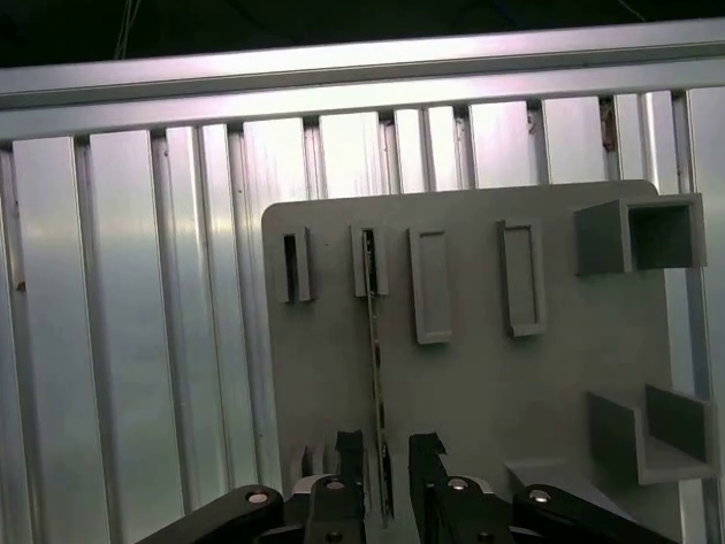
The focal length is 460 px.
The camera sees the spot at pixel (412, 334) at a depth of 23.2 cm.
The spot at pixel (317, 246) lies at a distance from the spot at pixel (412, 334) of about 6.6 cm.
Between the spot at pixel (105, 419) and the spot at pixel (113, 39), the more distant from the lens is the spot at pixel (113, 39).
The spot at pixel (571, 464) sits 23.4 cm from the camera.
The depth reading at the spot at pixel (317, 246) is 23.1 cm.
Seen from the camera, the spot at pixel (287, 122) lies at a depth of 24.0 cm.
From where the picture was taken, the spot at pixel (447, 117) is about 24.3 cm away.
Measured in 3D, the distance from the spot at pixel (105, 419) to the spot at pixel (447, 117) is 24.0 cm.
